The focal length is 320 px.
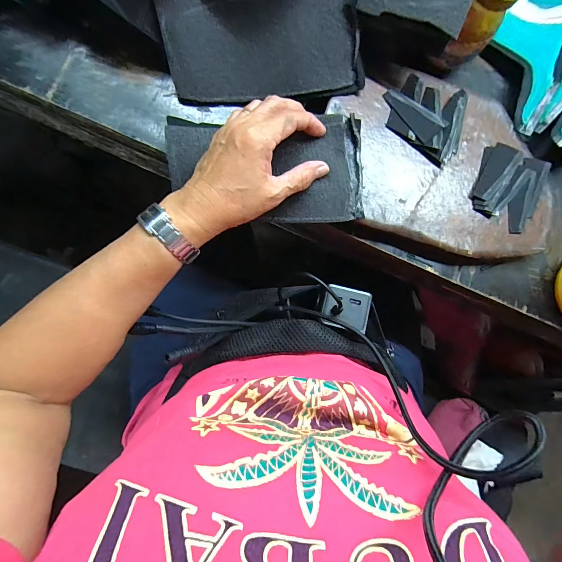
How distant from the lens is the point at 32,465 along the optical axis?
21.0 centimetres

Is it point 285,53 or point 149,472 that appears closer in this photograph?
point 149,472

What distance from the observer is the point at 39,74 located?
0.952ft

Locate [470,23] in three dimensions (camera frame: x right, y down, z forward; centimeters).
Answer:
(18.0, -24.4, 29.3)

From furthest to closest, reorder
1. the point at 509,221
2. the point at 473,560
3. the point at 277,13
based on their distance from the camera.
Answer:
1. the point at 509,221
2. the point at 277,13
3. the point at 473,560

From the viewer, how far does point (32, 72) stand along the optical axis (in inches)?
11.36

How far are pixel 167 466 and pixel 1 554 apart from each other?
84 mm

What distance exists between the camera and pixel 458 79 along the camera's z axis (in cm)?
35.7

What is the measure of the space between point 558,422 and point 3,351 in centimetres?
158.7

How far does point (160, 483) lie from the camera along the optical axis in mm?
177

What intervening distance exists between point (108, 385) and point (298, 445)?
36.6 cm

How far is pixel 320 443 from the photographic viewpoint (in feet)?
0.69

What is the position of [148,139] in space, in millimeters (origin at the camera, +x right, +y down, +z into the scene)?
(-125, -135, 304)

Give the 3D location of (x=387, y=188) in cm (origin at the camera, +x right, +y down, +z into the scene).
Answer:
(10.8, -9.5, 32.1)

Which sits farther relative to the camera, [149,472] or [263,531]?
[149,472]

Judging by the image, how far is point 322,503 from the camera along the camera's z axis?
0.18m

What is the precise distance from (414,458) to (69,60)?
437mm

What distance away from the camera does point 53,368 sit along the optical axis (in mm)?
244

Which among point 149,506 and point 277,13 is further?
point 277,13

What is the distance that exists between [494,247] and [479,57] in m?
0.23

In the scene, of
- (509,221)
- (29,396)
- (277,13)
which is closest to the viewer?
(29,396)

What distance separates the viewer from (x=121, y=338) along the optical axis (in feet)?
0.93

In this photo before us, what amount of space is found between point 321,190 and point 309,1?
165mm
